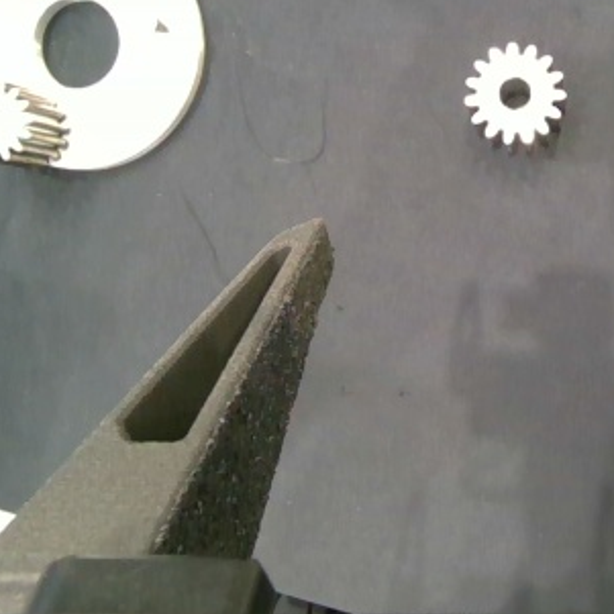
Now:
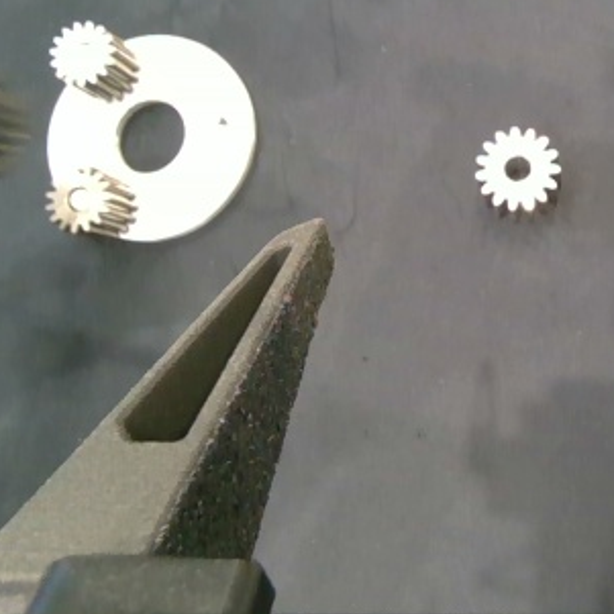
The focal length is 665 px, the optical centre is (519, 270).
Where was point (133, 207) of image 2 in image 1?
[64, 129]
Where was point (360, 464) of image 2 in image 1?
[337, 423]
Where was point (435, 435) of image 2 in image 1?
[420, 393]
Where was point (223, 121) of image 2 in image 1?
[162, 27]
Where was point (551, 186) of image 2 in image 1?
[554, 115]
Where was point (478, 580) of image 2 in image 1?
[467, 545]
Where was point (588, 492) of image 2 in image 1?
[587, 457]
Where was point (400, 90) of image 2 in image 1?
out of view
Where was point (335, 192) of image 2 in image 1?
[301, 115]
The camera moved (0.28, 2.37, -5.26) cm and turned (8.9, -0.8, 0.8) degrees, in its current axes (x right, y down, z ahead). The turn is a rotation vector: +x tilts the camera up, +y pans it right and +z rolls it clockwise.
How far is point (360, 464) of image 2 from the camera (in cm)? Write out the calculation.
Same point in image 1: (337, 423)
Lens distortion: small
With the camera's turn undone = (337, 423) rotated by (-8.9, 0.8, -0.8) degrees = (341, 539)
Parallax in y = 539 - 464 = 75 px
Pixels from centre = 539 - 270 = 269 px
Depth = (focal length * move down - pixels from centre * move ahead) / parallax = (665 * 2.37 - 269 * (-5.26)) / 75 = (1576.05 - (-1414.94)) / 75 = 2990.99 / 75 = 39.9 cm
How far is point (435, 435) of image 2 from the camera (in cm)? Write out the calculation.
Same point in image 1: (420, 393)
Lens distortion: small
With the camera's turn undone = (420, 393) rotated by (-8.9, 0.8, -0.8) degrees = (428, 505)
Parallax in y = 505 - 435 = 70 px
Pixels from centre = 505 - 270 = 235 px
Depth = (focal length * move down - pixels from centre * move ahead) / parallax = (665 * 2.37 - 235 * (-5.26)) / 70 = (1576.05 - (-1236.1)) / 70 = 2812.15 / 70 = 40.2 cm
